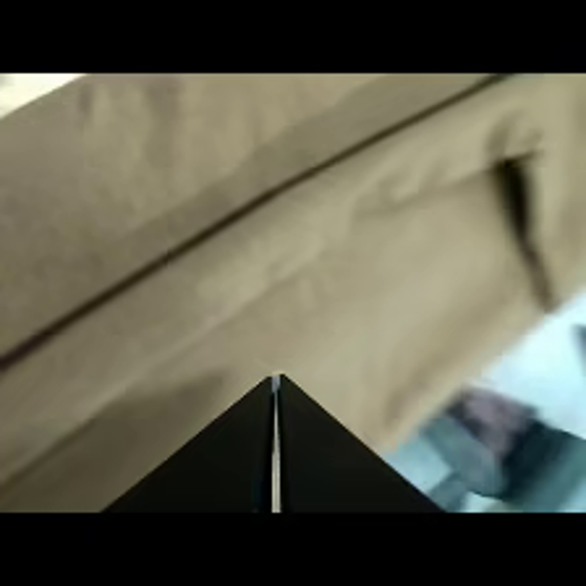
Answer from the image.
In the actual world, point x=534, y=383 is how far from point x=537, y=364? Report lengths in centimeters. 1.3 cm
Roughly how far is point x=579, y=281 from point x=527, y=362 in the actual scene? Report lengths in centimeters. 5.4 cm
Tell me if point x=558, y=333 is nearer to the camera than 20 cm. No
